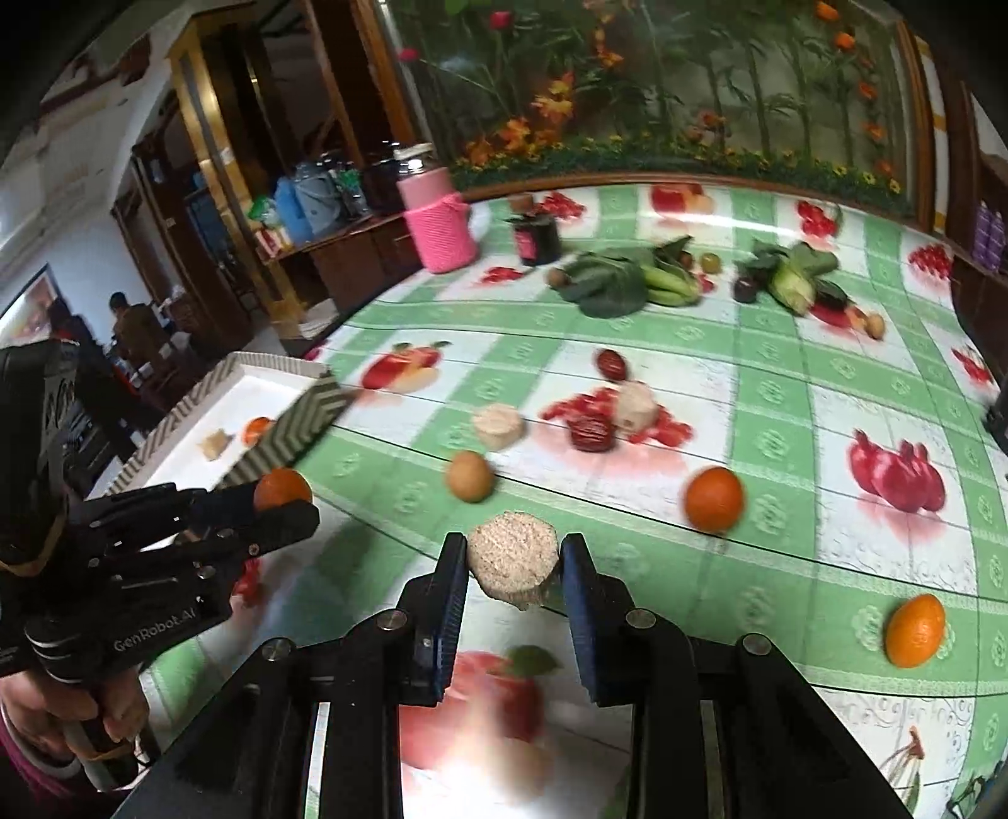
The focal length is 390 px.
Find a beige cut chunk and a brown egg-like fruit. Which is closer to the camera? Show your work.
Beige cut chunk: pixel (512, 550), depth: about 11.3 cm
Brown egg-like fruit: pixel (470, 479), depth: about 20.2 cm
Comparison: 11.3 < 20.2
Closer: beige cut chunk
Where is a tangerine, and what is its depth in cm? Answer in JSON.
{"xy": [715, 496], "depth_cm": 15.0}
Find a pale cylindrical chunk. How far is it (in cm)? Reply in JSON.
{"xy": [635, 402], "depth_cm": 21.1}
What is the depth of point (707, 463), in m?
0.193
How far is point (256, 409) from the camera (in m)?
0.336
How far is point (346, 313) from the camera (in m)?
0.457
